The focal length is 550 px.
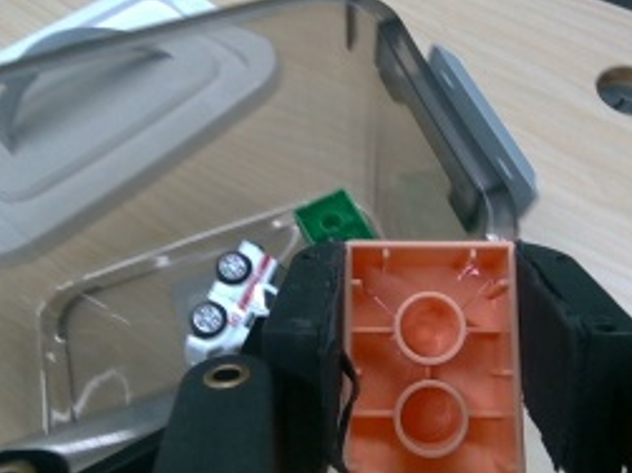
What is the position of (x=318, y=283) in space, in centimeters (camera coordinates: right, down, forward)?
(0.1, 0.7, 8.4)

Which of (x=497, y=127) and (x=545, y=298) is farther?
(x=497, y=127)

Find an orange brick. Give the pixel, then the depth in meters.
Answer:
[429, 376], 0.091 meters

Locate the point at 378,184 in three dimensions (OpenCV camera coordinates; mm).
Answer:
(35, -28, 299)

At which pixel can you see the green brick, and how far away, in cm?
[336,215], 30.1 cm

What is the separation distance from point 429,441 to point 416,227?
0.593ft

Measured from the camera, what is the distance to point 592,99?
0.36 meters

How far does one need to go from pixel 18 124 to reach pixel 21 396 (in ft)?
0.47

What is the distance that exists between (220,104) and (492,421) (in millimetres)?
224

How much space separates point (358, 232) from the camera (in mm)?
302

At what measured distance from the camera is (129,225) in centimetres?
34.9

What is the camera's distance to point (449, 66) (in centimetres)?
23.0

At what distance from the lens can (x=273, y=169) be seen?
335mm

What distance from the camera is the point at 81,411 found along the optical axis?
29.1 centimetres

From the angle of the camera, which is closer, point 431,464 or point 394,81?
point 431,464

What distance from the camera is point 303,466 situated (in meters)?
0.07

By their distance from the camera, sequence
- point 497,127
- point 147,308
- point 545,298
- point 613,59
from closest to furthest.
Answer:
1. point 545,298
2. point 497,127
3. point 147,308
4. point 613,59

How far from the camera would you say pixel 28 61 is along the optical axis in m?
0.24

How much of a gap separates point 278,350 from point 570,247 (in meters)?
0.28
